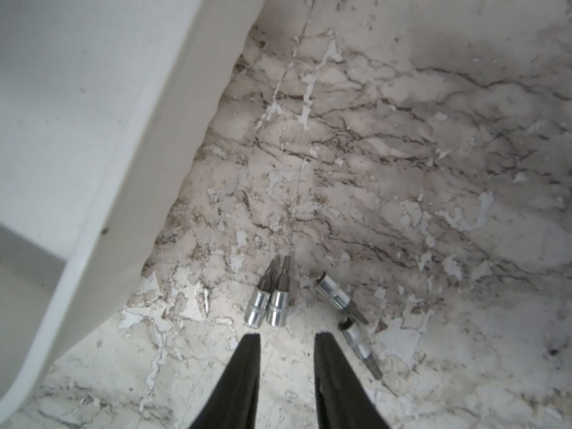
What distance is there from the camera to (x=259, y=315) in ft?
0.413

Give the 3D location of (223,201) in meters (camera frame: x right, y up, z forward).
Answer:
(-0.035, 0.007, 0.131)

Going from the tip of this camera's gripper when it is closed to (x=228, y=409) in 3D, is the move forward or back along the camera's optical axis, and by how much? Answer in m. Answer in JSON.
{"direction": "back", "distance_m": 0.034}

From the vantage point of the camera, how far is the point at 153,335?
0.453ft

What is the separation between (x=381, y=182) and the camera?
127 mm

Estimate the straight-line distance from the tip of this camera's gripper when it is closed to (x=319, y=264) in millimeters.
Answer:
48

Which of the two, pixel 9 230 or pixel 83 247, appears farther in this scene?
pixel 9 230

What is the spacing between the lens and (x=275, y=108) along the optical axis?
12.5cm

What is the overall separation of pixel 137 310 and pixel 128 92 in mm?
113

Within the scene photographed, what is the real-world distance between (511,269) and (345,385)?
11.7 cm

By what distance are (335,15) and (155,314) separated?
0.179 metres

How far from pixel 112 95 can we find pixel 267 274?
122 millimetres

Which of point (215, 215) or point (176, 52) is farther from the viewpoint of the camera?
point (215, 215)

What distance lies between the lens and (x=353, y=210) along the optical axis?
0.129 meters

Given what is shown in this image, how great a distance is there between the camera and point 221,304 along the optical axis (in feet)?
0.444

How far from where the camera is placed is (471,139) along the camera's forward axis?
124 millimetres

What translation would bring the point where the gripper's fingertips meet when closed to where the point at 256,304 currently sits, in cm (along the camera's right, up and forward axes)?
(-1.4, 0.7, 2.9)

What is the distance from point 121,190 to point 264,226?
2.93 inches

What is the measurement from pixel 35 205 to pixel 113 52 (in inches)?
3.59

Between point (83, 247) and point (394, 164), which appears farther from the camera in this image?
point (394, 164)

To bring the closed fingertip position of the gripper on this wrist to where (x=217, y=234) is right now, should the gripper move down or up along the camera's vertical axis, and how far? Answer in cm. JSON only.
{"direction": "up", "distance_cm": 4.0}

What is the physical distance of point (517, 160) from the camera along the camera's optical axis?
0.124 m

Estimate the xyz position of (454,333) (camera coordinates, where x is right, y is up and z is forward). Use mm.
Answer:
(90, -60, 131)

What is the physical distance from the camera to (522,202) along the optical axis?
12.5cm

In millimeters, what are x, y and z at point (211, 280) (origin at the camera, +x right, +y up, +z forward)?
(-42, -35, 134)
